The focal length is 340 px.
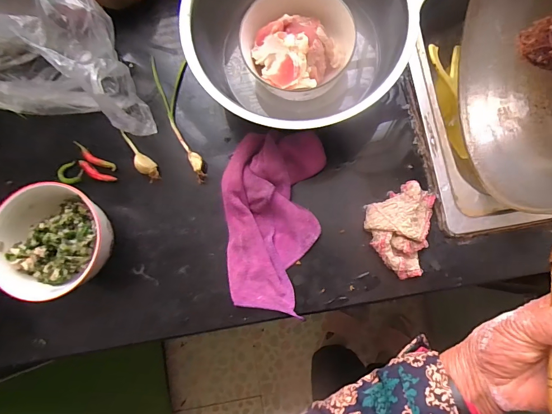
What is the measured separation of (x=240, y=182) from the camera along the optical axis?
1.377 ft

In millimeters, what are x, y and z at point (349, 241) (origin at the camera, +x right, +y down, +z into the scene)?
(97, 46, 436)

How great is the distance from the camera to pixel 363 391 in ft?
0.97

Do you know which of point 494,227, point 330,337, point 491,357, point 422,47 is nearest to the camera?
point 491,357

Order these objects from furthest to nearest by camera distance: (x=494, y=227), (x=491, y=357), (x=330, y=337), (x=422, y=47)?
(x=330, y=337) > (x=422, y=47) > (x=494, y=227) > (x=491, y=357)

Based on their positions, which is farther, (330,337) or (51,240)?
(330,337)

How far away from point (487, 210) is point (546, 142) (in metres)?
0.10

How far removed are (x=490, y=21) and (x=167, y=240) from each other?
0.52 metres

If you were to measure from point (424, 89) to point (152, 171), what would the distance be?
38.4cm

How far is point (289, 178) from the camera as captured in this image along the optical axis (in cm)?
43.2

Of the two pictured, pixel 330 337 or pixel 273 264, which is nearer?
pixel 273 264

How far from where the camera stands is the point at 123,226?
0.47 metres

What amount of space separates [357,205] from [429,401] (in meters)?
0.24

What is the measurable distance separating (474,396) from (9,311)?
589mm

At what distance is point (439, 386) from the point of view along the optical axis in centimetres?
26.4

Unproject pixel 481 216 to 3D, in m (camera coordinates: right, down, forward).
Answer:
(0.262, 0.012, 0.412)

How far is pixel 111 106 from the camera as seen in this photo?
40.5 cm

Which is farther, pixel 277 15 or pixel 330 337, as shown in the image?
pixel 330 337

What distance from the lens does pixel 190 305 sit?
0.45 metres

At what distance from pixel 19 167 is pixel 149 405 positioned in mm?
735

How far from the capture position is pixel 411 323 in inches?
43.83

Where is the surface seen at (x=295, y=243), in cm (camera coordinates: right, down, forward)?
(2.6, 4.7, 43.3)

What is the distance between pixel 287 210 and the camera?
1.388 ft
